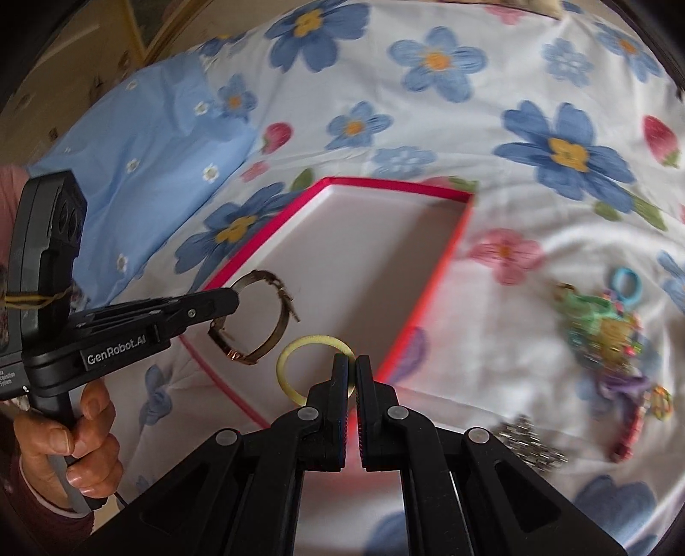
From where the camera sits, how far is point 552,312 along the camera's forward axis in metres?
0.176

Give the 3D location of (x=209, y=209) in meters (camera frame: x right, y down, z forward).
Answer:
(-0.317, -0.192, 0.528)

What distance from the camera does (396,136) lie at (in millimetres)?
436

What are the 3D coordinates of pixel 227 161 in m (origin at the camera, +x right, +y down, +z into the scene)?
(-0.319, -0.350, 0.584)

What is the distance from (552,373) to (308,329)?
0.674ft

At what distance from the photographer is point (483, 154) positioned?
1.142ft

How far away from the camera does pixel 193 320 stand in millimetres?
145

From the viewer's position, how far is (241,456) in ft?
0.200

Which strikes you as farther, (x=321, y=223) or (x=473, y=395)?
(x=321, y=223)

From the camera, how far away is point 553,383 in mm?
139

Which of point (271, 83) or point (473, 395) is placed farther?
point (271, 83)

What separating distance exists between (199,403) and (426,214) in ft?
1.013

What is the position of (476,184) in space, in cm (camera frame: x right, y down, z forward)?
(17.8, -14.9, 30.9)

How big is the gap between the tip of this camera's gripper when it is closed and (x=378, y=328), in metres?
0.084

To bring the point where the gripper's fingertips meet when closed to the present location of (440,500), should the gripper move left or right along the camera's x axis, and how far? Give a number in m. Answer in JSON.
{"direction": "right", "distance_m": 0.020}

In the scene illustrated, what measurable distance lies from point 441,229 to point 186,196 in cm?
59.3

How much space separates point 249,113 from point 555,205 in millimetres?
753

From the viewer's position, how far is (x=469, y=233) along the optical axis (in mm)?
269

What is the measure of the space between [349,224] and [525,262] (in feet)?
0.668

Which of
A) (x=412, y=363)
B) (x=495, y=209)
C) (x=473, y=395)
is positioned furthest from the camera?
(x=495, y=209)

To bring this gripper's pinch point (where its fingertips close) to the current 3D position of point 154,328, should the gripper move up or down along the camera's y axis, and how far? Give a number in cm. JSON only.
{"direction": "up", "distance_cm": 1.9}

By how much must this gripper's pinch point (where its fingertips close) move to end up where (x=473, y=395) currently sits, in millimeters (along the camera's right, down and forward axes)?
(84, 33, 25)

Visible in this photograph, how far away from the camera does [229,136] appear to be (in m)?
0.577

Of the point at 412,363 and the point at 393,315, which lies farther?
the point at 393,315

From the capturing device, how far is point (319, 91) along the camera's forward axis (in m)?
0.463

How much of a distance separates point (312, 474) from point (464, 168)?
16.40 inches

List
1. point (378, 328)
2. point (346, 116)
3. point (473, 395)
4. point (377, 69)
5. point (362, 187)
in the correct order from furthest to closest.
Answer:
point (346, 116)
point (377, 69)
point (362, 187)
point (378, 328)
point (473, 395)
